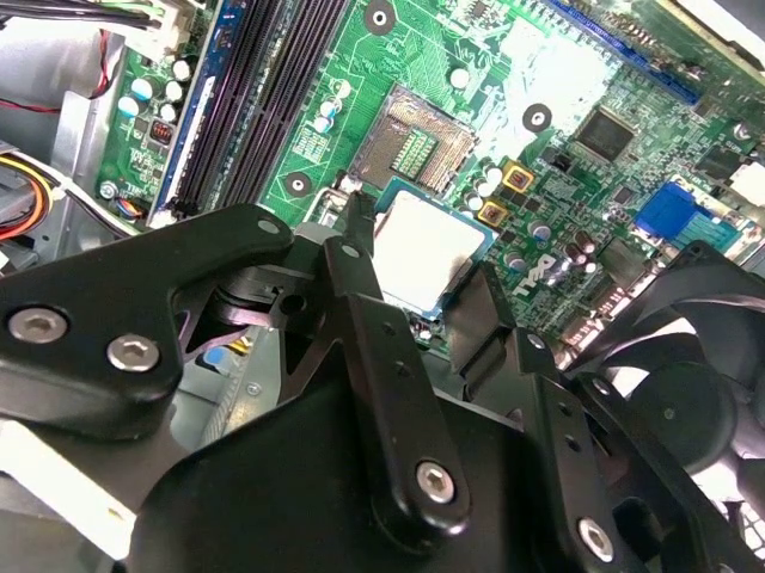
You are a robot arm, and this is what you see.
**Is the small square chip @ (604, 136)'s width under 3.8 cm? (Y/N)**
Y

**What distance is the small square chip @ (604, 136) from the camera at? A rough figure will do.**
~20 cm

